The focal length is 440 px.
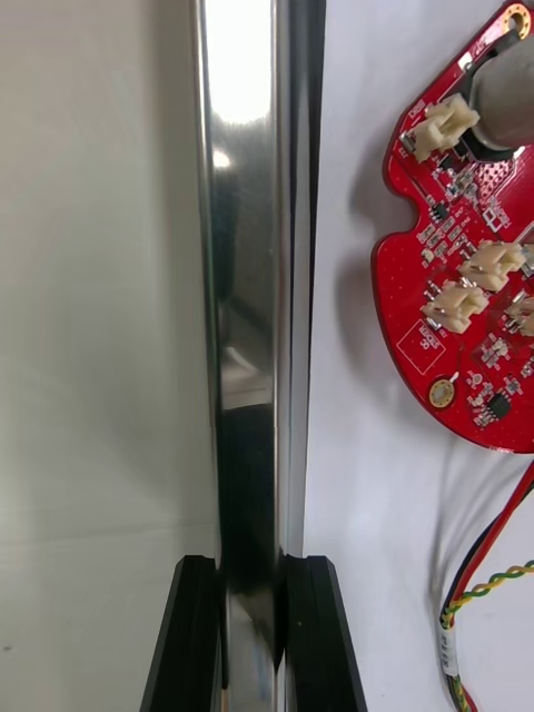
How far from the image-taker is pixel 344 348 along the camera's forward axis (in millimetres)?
132

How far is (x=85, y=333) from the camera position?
117 mm
